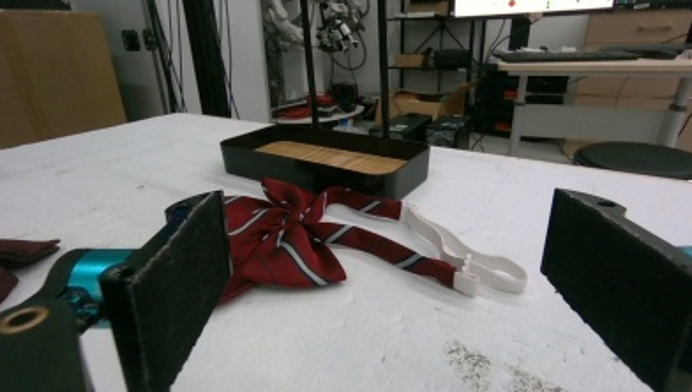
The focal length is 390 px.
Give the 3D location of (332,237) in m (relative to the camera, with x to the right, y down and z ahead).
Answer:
(-0.009, 0.027, 0.251)

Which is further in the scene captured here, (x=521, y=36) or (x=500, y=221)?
(x=521, y=36)

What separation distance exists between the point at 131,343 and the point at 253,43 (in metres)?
2.596

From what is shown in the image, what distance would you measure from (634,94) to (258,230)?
2366mm

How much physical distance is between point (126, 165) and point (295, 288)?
1.053 feet

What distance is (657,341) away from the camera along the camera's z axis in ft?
0.220

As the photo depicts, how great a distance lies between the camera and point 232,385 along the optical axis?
0.157 meters

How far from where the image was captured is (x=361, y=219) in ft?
0.945

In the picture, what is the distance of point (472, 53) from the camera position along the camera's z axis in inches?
110.49

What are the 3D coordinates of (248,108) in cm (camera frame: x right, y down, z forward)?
(-63.8, -57.0, 249.7)

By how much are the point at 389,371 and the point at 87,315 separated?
128mm

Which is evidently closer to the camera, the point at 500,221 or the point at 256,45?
the point at 500,221

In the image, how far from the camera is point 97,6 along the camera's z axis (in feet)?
6.556

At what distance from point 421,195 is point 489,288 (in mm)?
129

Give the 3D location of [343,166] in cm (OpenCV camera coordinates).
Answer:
(-0.3, -2.8, 37.4)

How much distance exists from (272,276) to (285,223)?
0.055 m

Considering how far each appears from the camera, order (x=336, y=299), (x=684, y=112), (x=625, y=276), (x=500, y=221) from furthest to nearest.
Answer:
(x=684, y=112), (x=500, y=221), (x=336, y=299), (x=625, y=276)

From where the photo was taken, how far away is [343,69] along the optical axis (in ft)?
11.055

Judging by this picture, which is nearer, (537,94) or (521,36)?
(521,36)

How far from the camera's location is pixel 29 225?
0.300 metres

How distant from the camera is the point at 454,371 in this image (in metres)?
0.160

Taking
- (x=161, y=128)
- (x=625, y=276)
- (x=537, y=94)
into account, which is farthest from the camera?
(x=537, y=94)

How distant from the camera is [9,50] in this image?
4.892 ft
